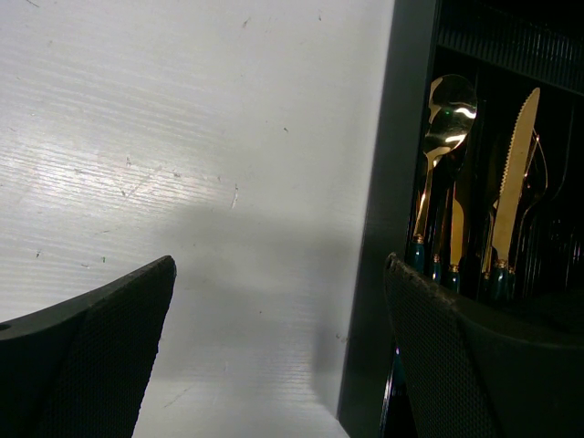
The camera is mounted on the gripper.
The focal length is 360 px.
the spot at pixel x=532, y=209 depth value: 26cm
the spot at pixel x=183, y=119 z distance from camera: 21cm
less depth (the spot at pixel x=410, y=297 vs the spot at pixel x=48, y=200): the spot at pixel x=410, y=297
the spot at pixel x=314, y=301 observed depth: 23cm
